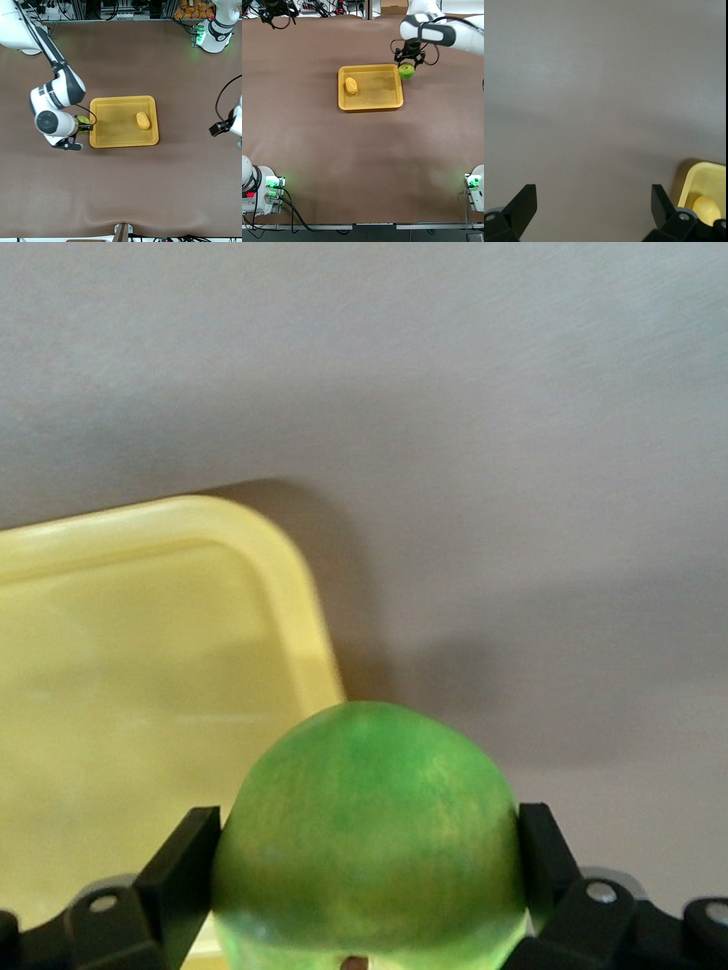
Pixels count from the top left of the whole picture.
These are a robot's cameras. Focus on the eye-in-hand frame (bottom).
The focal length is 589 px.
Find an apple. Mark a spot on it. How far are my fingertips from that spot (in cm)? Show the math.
Where the fingertips would meet: at (370, 822), depth ≈ 16.4 cm
Apple: at (361, 827), depth ≈ 12.9 cm
Forward = object depth − fingertip depth = 12.9 − 16.4 = -3.5 cm
Right of the fingertips ≈ 0.0 cm
Down from the fingertips ≈ -1.2 cm
Distance = √(forward² + right² + down²) = √((-3.5)² + 0.0² + (-1.2)²) = 3.7 cm
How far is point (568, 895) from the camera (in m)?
0.107
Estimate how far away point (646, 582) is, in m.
0.225
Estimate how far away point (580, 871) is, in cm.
11.8
